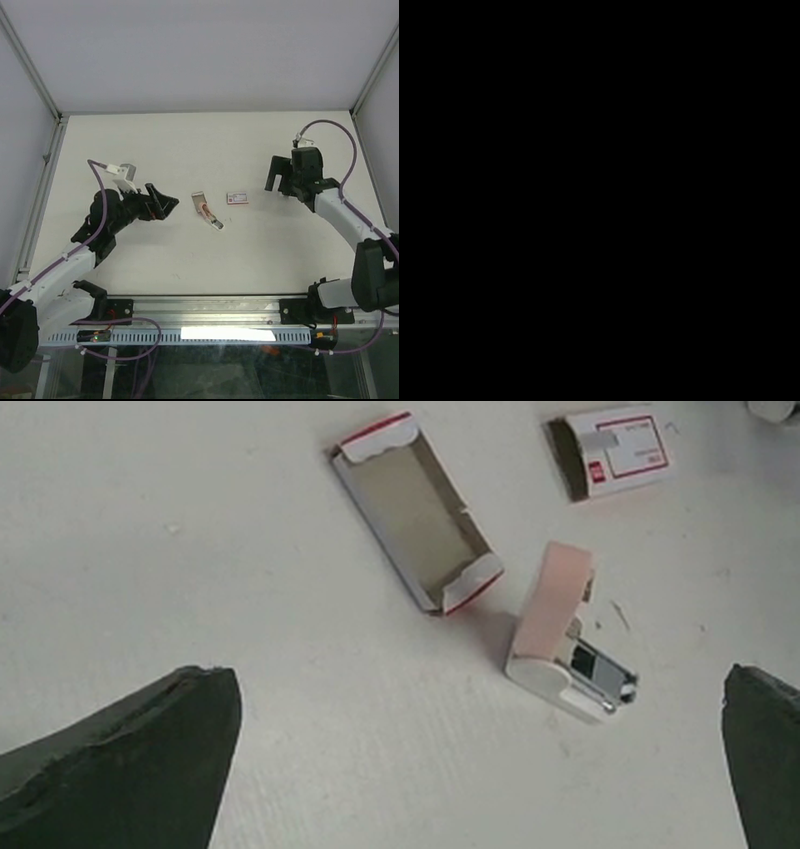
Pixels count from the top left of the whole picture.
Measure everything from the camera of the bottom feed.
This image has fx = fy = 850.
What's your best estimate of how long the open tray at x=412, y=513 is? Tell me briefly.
Estimated 7.6 cm.
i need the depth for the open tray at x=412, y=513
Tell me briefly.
Approximately 32.6 cm.
